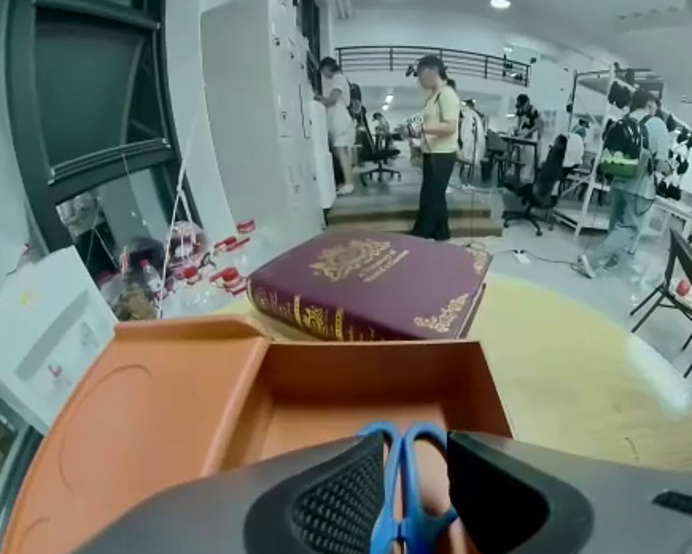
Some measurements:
What's the distance from my viewpoint to point (x=282, y=167), in metres? Tell me briefly. The camera sees point (x=282, y=167) at a depth of 1.43 m.
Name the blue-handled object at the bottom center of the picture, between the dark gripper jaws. It is a pair of scissors.
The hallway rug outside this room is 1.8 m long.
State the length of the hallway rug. The hallway rug is 1.8 m long.
Could you estimate how far the open orange cardboard box @ (x=374, y=387) is from the camera, in metres? Use a full sentence. The open orange cardboard box @ (x=374, y=387) has a depth from the camera of 0.14 m.
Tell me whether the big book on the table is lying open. No, the book is closed.
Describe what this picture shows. A gripper holds blue-handled scissors over an open orange box on a table with a thick maroon book behind it, while several people stand in a busy room in the background.
Give the 3D distance separating the open orange cardboard box @ (x=374, y=387) and point (x=280, y=180). I need it in metres. Use a full sentence. The 3D distance between the open orange cardboard box @ (x=374, y=387) and point (x=280, y=180) comes to 1.53 m.
I'd like the distance from the camera to point (x=476, y=234). I need it in metres. Tell me briefly. Measured from the camera, point (x=476, y=234) is 2.10 m away.
